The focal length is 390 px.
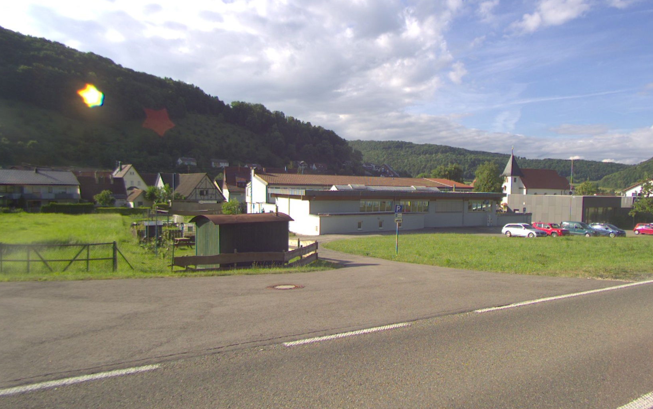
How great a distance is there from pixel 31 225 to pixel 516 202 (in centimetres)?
7525

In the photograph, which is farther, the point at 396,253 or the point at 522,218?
the point at 522,218

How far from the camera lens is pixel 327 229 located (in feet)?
144

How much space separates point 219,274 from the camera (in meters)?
10.5

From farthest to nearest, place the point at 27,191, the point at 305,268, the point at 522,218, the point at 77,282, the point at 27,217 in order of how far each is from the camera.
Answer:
the point at 27,191 > the point at 522,218 > the point at 27,217 > the point at 305,268 > the point at 77,282

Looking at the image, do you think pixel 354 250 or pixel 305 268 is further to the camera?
pixel 354 250

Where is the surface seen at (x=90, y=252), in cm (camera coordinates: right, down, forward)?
(-914, 178, 1549)

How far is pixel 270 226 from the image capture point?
1584 cm

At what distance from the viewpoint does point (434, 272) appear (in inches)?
420

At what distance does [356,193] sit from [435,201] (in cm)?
1261

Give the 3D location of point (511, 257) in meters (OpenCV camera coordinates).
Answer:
(7.58, 2.09, 15.86)

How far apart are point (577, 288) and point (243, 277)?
7375 mm

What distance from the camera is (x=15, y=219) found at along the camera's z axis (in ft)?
158

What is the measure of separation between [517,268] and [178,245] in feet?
75.4

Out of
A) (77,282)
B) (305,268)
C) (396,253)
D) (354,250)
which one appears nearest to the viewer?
(77,282)

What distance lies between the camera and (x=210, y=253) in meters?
14.0

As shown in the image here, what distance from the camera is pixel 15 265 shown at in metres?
13.6

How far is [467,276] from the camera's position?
955 centimetres

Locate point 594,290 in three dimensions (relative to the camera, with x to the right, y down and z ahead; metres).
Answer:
(5.08, 1.55, 7.27)

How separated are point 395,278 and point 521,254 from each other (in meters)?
10.7

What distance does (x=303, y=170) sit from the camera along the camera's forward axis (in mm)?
73341

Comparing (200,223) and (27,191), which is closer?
(200,223)

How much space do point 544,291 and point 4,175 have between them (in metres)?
94.1
